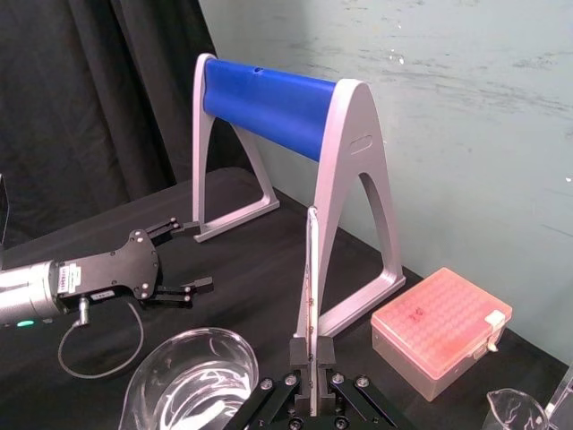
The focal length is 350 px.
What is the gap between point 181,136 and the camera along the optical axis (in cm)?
88.1

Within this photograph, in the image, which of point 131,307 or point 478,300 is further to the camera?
point 131,307

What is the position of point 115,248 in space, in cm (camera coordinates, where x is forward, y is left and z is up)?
(60.0, 29.9, -4.8)

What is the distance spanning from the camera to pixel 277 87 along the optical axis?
1.143ft

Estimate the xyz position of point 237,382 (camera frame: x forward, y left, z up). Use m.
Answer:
(0.296, 0.044, -0.137)

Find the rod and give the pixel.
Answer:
(310, 268)

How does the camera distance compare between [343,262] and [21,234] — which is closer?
[343,262]

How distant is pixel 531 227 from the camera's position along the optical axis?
58.5cm

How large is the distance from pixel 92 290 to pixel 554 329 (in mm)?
735

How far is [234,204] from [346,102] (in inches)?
17.15

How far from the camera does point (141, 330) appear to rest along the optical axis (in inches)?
15.98

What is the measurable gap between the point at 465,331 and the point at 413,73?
50.0 cm

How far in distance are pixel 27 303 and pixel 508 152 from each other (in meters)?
0.674

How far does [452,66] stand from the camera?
585 mm

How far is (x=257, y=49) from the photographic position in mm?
1056

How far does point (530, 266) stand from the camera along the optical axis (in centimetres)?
61.5

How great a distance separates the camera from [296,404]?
13.9 cm
